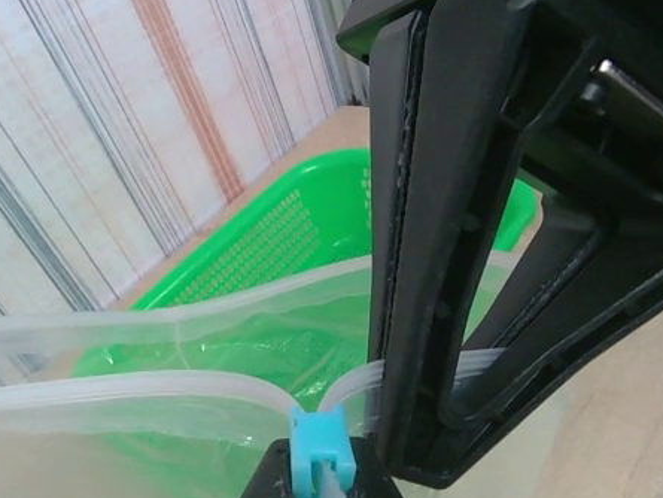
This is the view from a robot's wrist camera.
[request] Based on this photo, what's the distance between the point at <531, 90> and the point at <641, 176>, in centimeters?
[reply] Roughly 3 centimeters.
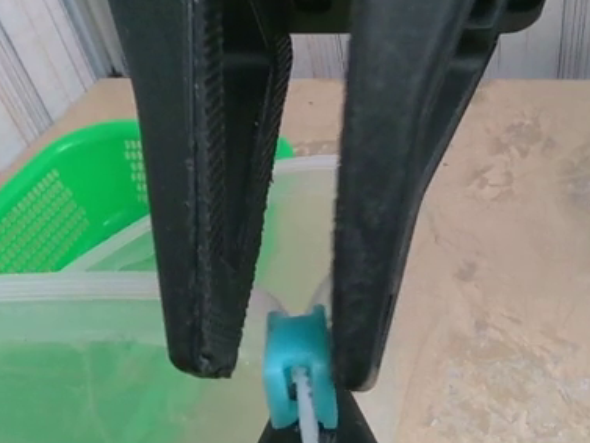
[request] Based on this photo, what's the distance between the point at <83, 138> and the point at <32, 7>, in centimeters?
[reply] Roughly 34 centimeters.
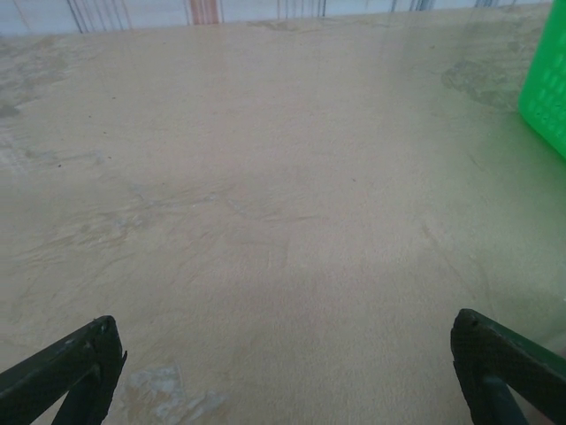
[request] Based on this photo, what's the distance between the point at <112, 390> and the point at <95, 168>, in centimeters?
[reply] Roughly 17 centimeters.
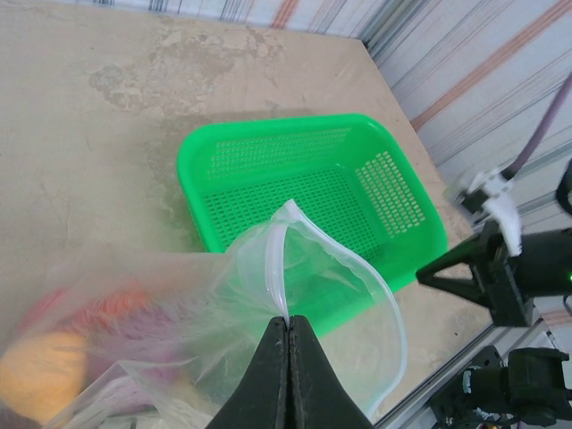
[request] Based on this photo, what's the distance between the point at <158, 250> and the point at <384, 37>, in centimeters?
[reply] Roughly 80 centimeters.
